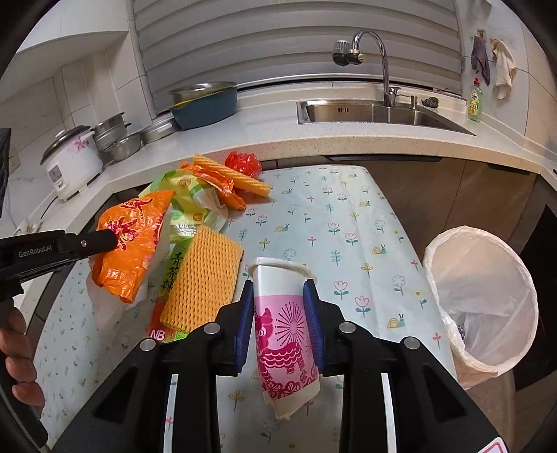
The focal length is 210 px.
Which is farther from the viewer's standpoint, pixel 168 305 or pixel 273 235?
pixel 273 235

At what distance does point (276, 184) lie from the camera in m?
0.403

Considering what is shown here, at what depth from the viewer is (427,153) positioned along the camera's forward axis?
382 mm

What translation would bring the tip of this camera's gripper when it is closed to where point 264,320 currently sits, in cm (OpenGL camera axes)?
(-0.9, -0.4, 3.3)

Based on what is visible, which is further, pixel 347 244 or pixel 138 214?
pixel 347 244

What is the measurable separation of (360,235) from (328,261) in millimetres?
61

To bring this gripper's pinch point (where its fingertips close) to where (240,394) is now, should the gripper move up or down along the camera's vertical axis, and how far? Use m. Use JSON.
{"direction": "down", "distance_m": 0.106}

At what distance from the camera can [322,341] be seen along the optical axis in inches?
2.82

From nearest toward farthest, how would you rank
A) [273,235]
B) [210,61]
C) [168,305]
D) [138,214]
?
[138,214] → [168,305] → [273,235] → [210,61]

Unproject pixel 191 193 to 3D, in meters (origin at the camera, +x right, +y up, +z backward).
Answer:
(-0.121, 0.056, -0.274)

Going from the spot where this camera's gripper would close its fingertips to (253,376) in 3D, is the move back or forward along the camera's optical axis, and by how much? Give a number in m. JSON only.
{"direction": "forward", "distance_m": 0.035}

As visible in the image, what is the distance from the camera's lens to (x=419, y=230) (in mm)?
558

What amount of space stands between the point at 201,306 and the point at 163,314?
41mm

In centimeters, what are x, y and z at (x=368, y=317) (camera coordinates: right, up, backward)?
(8.7, -8.2, -18.9)

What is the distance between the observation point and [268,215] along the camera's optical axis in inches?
13.21

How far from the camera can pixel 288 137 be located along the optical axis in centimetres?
41.2

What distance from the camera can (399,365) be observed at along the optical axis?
58mm

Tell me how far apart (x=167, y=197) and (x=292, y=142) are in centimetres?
29.5

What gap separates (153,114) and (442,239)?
50.07 inches

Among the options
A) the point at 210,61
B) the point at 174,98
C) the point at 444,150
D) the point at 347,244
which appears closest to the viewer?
the point at 347,244

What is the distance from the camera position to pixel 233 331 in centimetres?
7.6

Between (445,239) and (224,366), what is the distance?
0.346 metres

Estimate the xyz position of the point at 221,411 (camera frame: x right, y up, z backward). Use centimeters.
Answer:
(-5.2, -15.7, -13.9)

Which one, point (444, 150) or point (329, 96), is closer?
point (444, 150)

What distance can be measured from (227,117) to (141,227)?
0.709 metres

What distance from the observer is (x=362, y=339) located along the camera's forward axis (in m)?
0.068

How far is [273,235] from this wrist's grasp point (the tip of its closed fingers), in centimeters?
17.4
